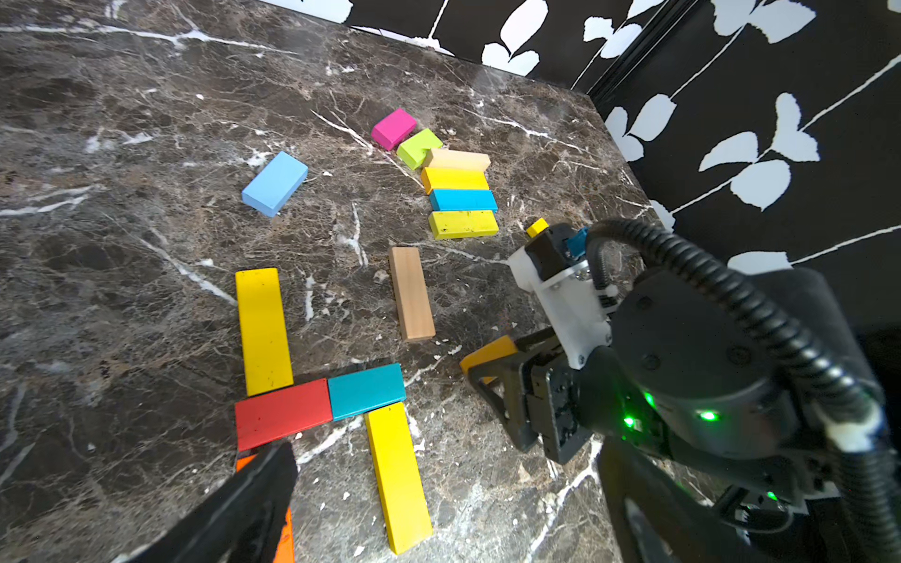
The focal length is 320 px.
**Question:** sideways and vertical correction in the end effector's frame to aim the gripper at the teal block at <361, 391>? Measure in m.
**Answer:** left: 0.06m, then down: 0.10m

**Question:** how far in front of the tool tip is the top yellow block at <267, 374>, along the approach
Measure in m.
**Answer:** about 0.11m

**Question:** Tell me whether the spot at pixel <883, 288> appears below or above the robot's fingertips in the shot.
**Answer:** above

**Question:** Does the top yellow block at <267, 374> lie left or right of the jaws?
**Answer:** left

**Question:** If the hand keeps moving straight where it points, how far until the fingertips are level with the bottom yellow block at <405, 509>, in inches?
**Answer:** about 3in

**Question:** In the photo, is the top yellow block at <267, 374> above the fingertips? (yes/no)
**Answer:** yes

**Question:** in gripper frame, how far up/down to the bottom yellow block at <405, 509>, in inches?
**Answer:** down: 6in

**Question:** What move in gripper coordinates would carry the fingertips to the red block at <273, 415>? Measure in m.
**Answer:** left: 0.12m, then down: 0.09m, then forward: 0.09m

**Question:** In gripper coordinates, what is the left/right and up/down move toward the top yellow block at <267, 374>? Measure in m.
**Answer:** left: 0.13m, then down: 0.08m

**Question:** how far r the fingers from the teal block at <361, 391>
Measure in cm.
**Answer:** about 17cm

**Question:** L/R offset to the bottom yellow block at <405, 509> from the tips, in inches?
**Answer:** left: 1in

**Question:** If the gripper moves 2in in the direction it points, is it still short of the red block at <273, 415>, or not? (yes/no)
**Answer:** yes

